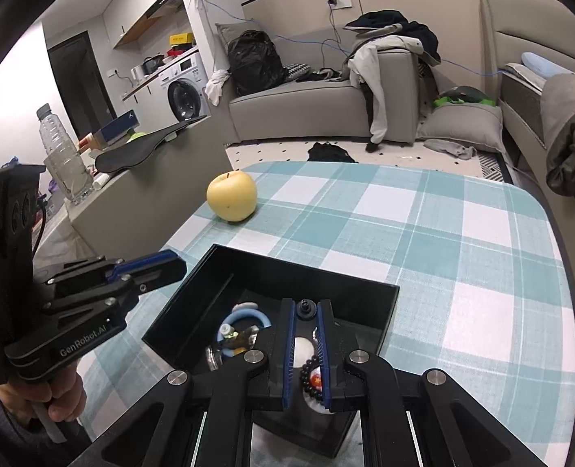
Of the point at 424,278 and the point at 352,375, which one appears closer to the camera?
the point at 352,375

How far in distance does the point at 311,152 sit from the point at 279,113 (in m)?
0.336

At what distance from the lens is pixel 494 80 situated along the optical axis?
916 mm

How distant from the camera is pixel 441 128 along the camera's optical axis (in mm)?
1030

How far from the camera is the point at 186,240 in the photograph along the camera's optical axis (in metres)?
0.388

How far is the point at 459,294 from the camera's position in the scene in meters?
0.201

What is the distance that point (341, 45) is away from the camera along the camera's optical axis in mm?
1305

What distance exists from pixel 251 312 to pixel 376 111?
1131mm

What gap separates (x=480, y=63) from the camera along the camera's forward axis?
0.979 meters

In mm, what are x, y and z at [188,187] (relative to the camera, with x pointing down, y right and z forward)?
(-92, -200, 473)

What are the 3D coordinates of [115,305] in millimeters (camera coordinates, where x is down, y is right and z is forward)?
(38, -94, 108)

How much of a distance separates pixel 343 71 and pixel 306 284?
1306 millimetres

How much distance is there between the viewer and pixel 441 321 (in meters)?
0.189

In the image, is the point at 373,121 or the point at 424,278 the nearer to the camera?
the point at 424,278

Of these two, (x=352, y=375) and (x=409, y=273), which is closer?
(x=352, y=375)

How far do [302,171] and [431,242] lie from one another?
0.887 ft

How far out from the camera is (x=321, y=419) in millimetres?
158

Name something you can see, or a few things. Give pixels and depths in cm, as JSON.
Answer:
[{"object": "checked table", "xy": [462, 253], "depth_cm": 23.3}]
